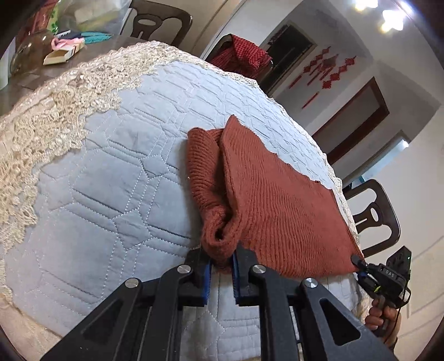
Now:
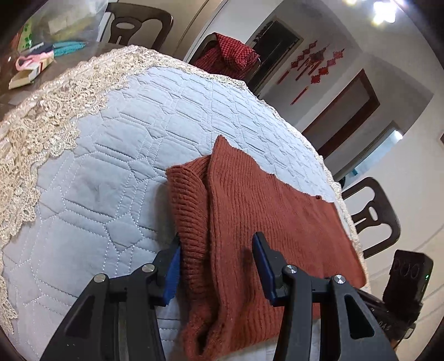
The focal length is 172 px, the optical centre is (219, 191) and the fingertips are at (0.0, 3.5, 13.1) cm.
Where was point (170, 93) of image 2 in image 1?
[191, 83]
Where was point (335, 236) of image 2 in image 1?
[332, 216]
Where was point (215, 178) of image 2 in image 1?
[226, 141]
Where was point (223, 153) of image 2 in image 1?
[234, 127]
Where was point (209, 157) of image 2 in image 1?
[222, 129]
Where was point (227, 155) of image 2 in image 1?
[237, 129]
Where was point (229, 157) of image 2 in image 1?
[239, 131]
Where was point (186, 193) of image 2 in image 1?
[204, 144]
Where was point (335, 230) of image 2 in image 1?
[332, 211]
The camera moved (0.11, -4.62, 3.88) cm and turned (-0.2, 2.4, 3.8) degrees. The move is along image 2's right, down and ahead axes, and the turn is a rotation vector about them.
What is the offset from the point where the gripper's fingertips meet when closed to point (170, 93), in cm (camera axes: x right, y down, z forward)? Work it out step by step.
In image 1: (191, 83)
Lens distortion: too large to triangulate
Depth by eye ≈ 24.4 cm
Right of the camera ≈ -8.1 cm
Down from the camera ≈ -16.3 cm
Offset = (right, down, depth) - fingertips = (-8.1, -16.3, 24.4) - (0.0, 3.5, 13.1) = (-8.1, -19.8, 11.3) cm
Between the fingers? no
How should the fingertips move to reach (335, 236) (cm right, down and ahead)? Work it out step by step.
In image 1: (332, 216)
Lens distortion: too large to triangulate
Depth by eye ≈ 23.3 cm
Right of the camera ≈ 19.7 cm
Down from the camera ≈ 7.6 cm
Offset = (right, down, depth) - fingertips = (19.7, 7.6, 23.3) - (0.0, 3.5, 13.1) = (19.7, 4.1, 10.2) cm
Between the fingers? no
